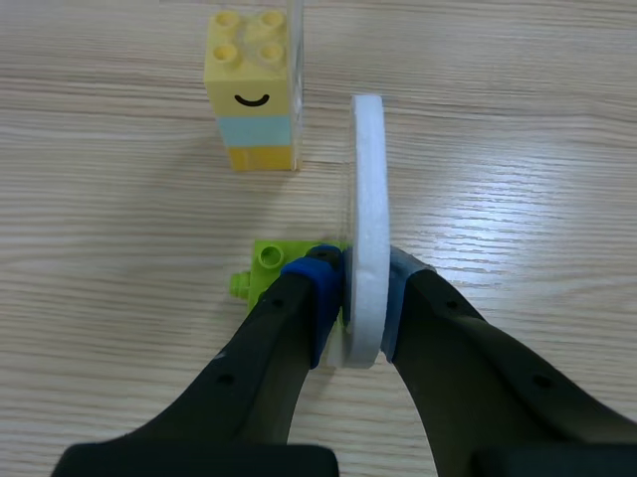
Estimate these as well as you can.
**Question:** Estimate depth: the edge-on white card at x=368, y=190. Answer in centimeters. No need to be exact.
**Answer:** 11

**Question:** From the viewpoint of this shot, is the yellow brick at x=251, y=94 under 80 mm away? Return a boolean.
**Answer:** False

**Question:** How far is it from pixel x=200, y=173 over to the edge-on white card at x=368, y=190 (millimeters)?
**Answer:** 109

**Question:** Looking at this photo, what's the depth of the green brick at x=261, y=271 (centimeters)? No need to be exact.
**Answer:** 18

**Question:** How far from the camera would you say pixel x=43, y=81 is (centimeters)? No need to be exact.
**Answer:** 21

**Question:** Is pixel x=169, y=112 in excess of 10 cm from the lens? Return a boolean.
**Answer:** True

